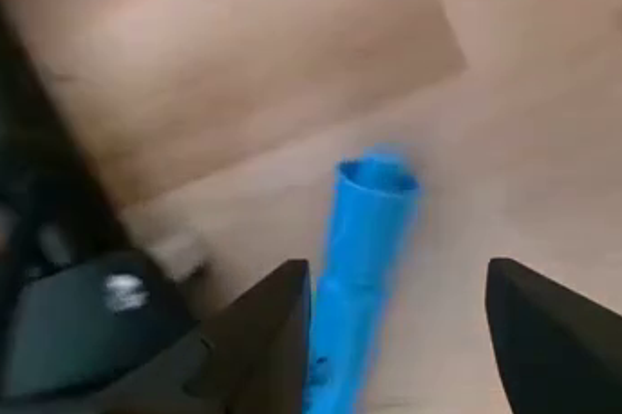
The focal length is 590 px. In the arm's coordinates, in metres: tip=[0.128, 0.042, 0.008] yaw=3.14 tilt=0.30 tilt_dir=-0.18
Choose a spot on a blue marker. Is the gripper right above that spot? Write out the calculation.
Blue marker: at (357, 291)
Going straight down, the gripper lands at: (430, 235)
Gap right in the image ≈ -0.014 m
Gap up in the image ≈ -0.009 m
Image right, in the arm's axes = (cos(yaw), sin(yaw)) = (cos(3.14), sin(3.14)) = (-1.000, 0.002)
Image up, in the arm's axes = (-sin(yaw), cos(yaw)) = (-0.002, -1.000)
Move = gap right · image right + gap up · image up = -0.014 · (-1.000, 0.002) + (-0.009) · (-0.002, -1.000) = (0.014, 0.009) m
New position = tip + move = (0.128, 0.042) + (0.014, 0.009) = (0.142, 0.051) m
Distance to move = √(0.014² + 0.009²) = 0.017 m
Lined up (within 0.02 m)? 0.017 < 0.02, so yes
